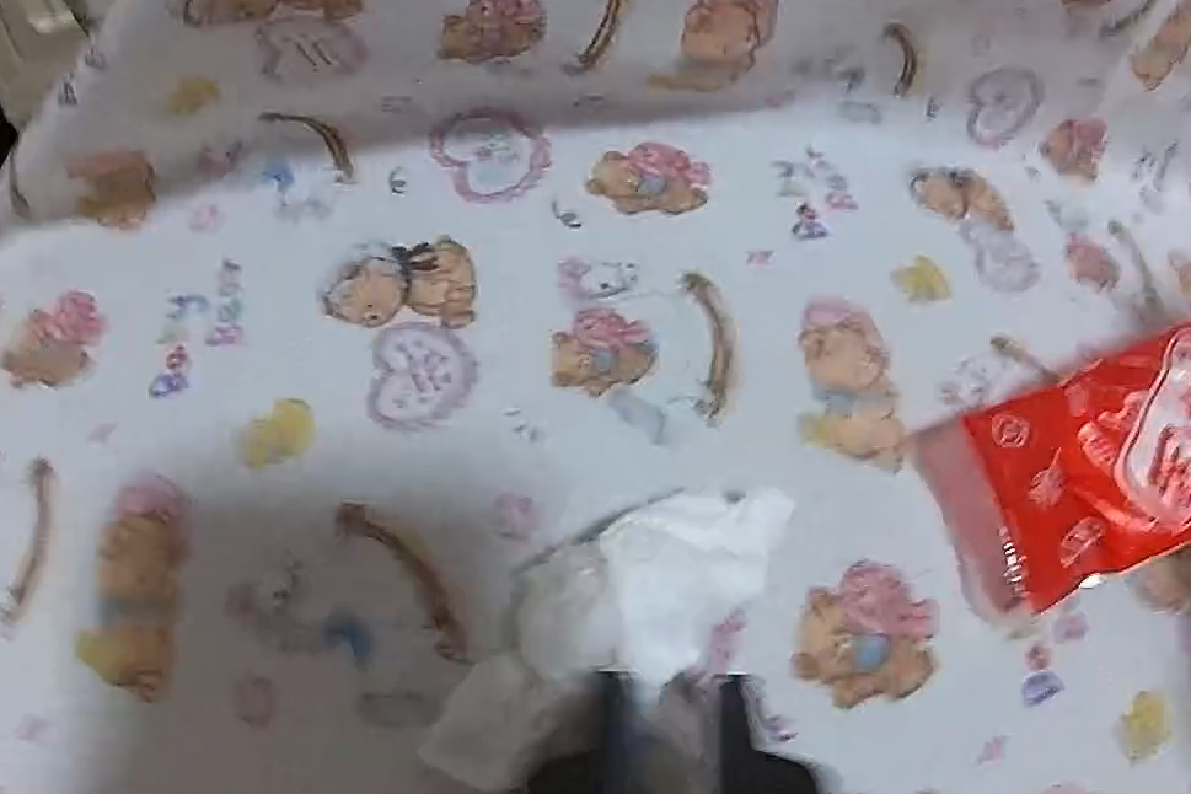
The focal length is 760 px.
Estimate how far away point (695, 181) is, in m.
0.193
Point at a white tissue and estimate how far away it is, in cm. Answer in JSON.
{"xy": [637, 599], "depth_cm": 13.9}
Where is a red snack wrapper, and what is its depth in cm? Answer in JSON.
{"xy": [1100, 471], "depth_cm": 15.3}
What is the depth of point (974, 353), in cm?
18.6
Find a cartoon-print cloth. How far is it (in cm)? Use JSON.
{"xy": [581, 98], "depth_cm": 17.8}
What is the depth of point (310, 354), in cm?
15.6
